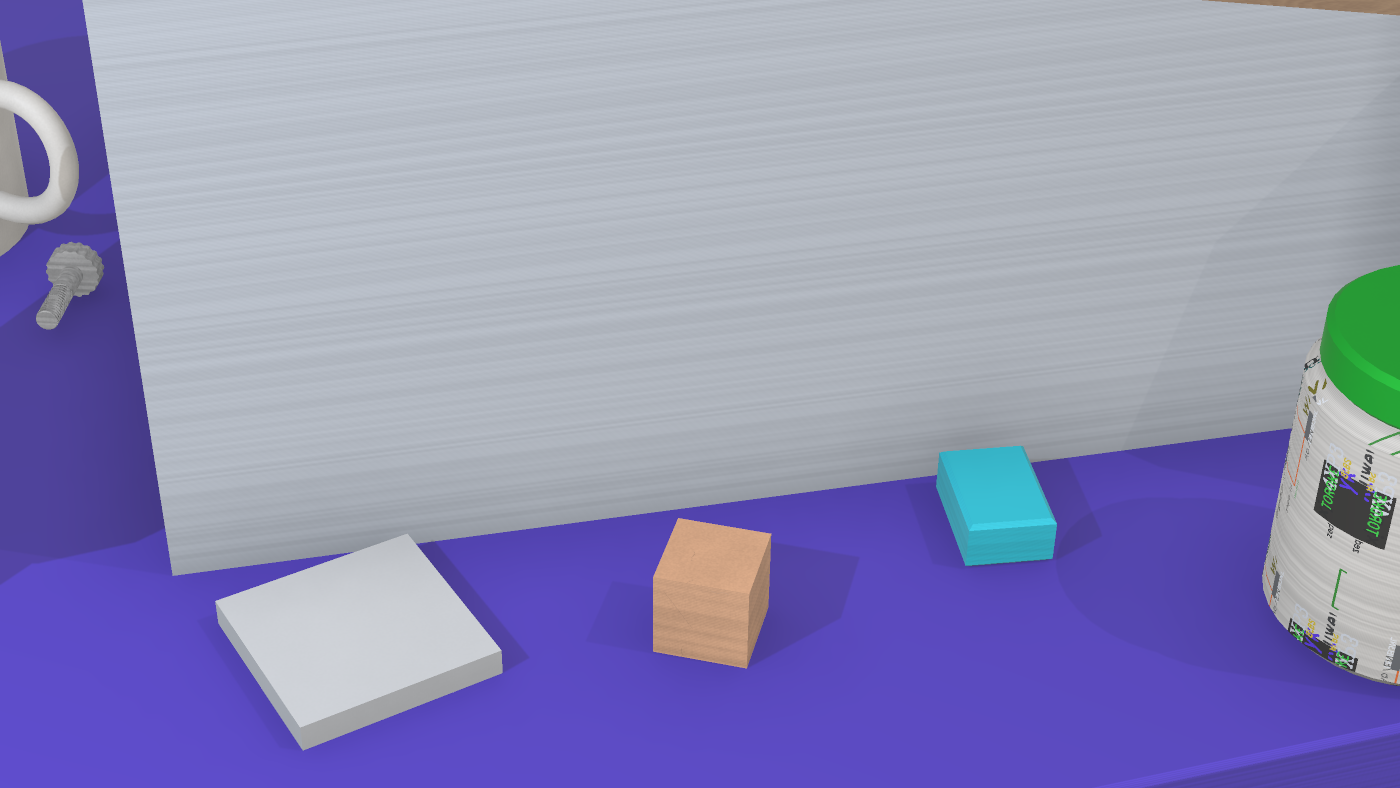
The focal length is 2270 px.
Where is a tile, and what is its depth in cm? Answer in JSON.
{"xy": [357, 640], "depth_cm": 65.3}
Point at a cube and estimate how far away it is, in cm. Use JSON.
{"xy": [711, 592], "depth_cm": 64.5}
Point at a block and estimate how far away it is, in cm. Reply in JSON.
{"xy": [995, 506], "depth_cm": 69.6}
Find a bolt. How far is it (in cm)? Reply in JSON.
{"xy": [68, 280], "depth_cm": 80.1}
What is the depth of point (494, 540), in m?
0.705
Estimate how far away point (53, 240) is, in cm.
84.7
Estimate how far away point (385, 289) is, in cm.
64.9
